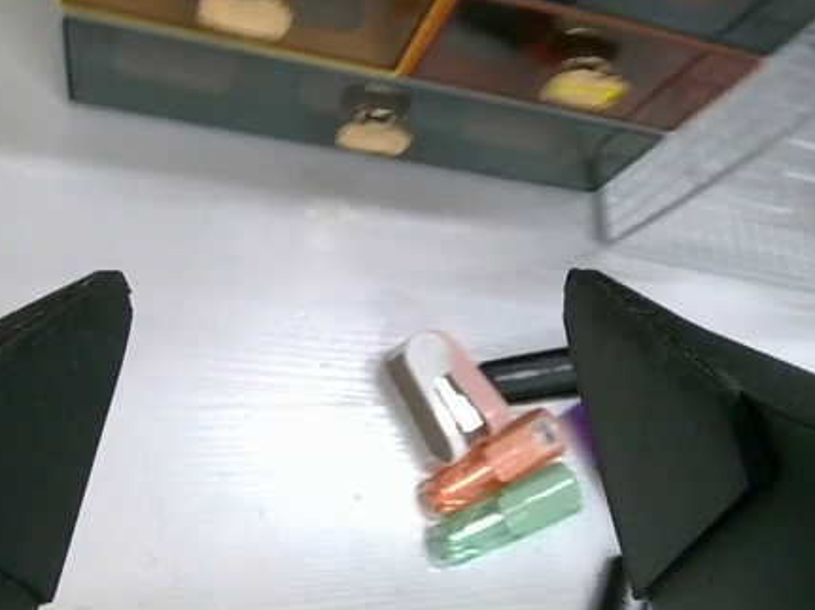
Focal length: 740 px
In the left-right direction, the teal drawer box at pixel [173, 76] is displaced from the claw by ninety-three millimetres left.
